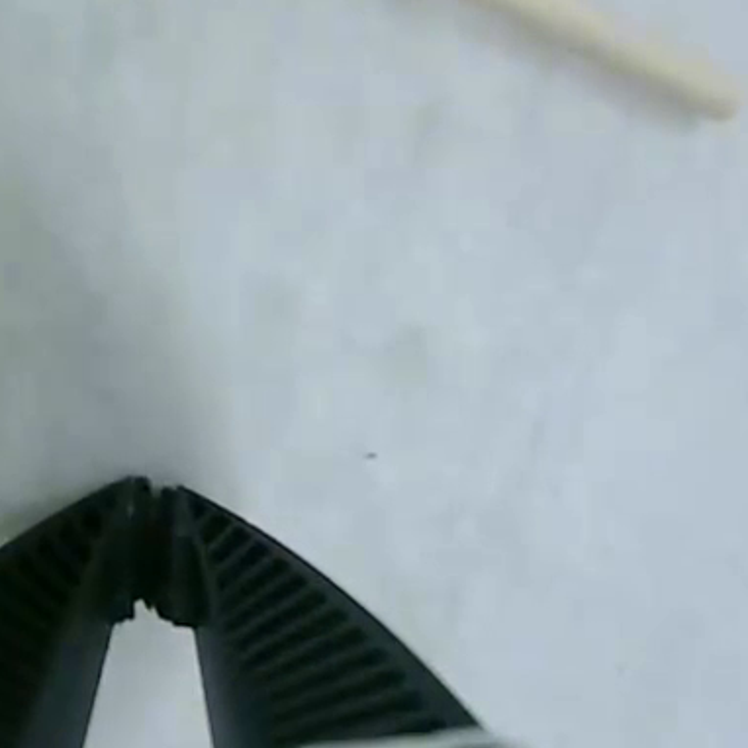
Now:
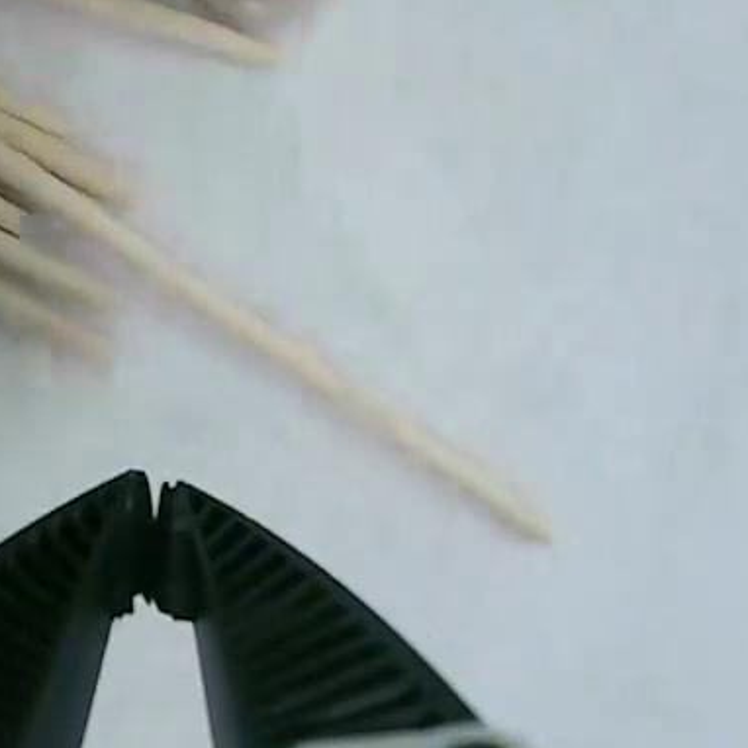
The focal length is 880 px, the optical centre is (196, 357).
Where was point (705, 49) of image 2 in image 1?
out of view
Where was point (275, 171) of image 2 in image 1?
out of view
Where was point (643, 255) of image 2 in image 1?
out of view
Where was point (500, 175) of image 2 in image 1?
out of view
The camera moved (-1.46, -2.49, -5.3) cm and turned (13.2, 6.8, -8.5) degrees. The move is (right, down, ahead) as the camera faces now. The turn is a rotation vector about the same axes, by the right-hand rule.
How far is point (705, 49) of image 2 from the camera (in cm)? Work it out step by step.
Match in image 1: out of view, so can't triangulate
Estimated depth ≈ 19.3 cm
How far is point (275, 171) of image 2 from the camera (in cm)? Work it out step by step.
Match in image 1: out of view, so can't triangulate
Estimated depth ≈ 17.1 cm
